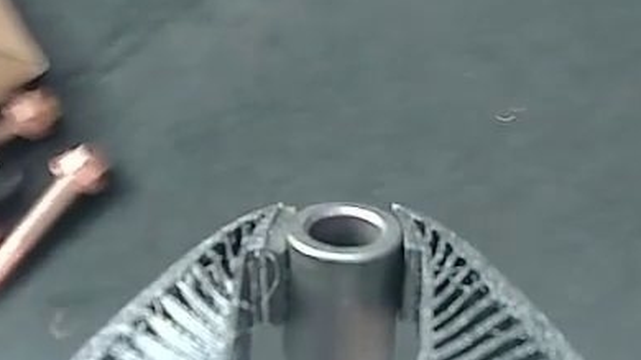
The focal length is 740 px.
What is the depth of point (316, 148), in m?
0.28
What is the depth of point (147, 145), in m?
0.30
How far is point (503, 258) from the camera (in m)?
0.26
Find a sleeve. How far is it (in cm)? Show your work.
Pixel: (342, 337)
Edges: (285, 324), (395, 326)
Size in the image = √((395 − 285)² + (326 − 324)²) = 110 px
Physical size ≈ 1.9 cm
Depth = focal length × physical size / size in the image = 740 × 1.9 / 110 = 12.8 cm
